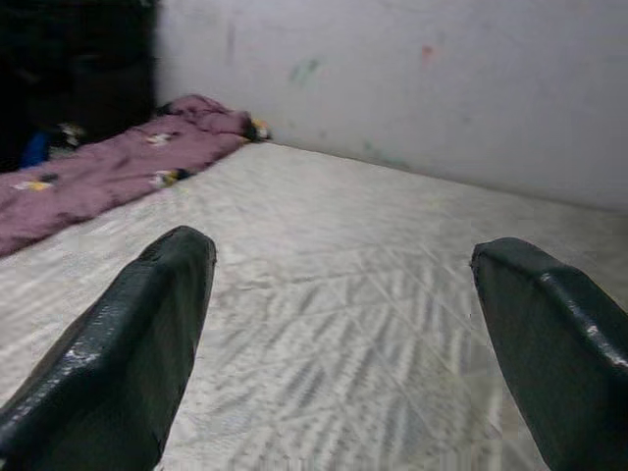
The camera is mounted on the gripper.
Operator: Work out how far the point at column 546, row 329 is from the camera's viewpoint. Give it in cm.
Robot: 7.2 cm
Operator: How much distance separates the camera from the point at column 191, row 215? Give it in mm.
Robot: 1032 mm
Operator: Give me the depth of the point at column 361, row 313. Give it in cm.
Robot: 74.9 cm
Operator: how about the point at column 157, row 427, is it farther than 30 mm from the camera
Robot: yes
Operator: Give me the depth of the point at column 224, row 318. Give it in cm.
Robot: 71.0 cm
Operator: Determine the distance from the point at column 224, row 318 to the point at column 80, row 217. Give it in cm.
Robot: 51.5 cm
